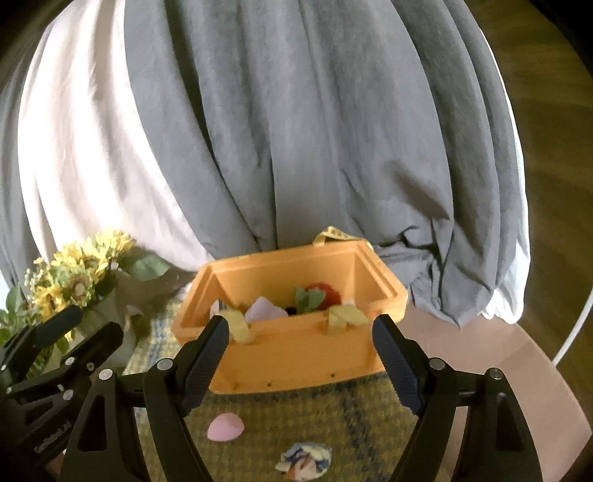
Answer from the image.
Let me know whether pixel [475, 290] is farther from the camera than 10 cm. yes
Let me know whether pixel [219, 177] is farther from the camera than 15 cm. yes
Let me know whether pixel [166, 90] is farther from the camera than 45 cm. no
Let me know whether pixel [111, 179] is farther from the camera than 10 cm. yes
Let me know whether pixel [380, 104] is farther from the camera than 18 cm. yes
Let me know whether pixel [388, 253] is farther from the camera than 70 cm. no
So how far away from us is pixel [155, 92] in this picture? 26.0 cm
